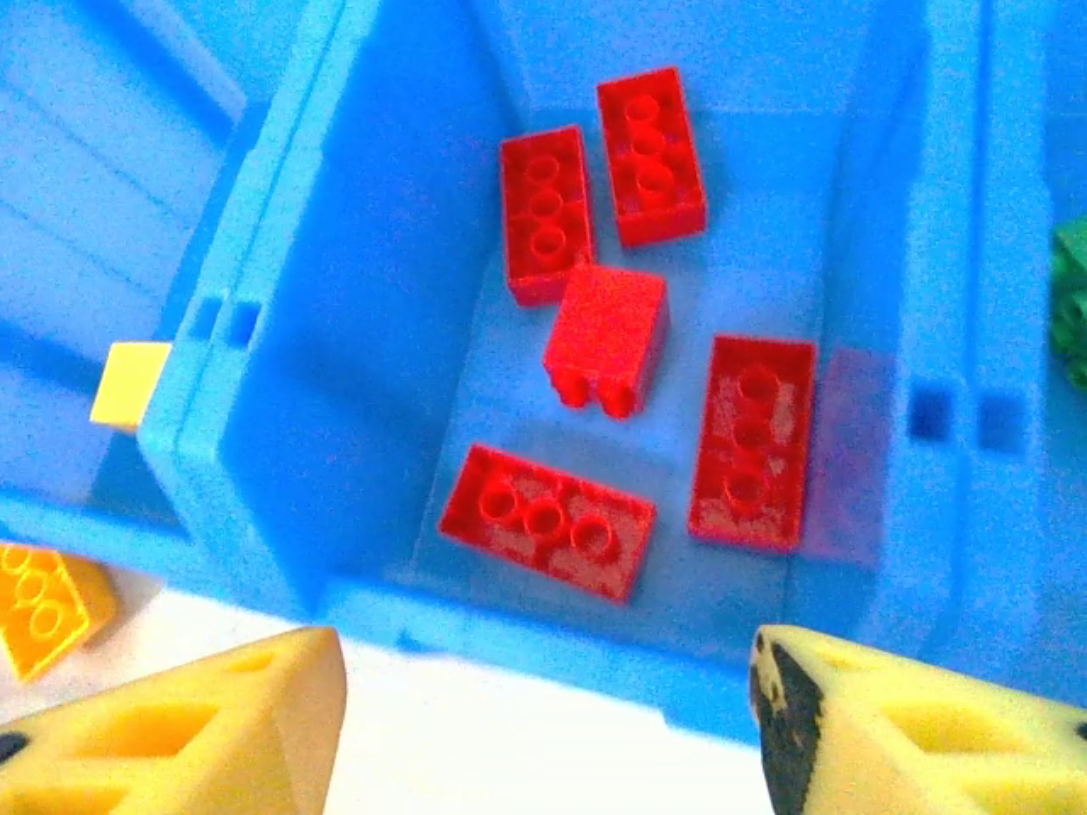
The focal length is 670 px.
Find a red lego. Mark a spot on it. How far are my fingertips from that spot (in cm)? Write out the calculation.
Where the fingertips would meet: at (546, 661), depth: about 9.3 cm
Red lego: at (658, 194), depth: about 23.7 cm
Ahead = object depth - fingertip depth = 23.7 - 9.3 = 14.4 cm
Right of the fingertips: about 4.2 cm
Down from the fingertips: about -11.2 cm
Distance = sqrt(ahead^2 + right^2 + down^2) = sqrt(14.4^2 + 4.2^2 + (-11.2)^2) = 18.7 cm
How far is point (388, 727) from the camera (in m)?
0.225
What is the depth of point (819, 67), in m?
0.232
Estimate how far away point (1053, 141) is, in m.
0.231
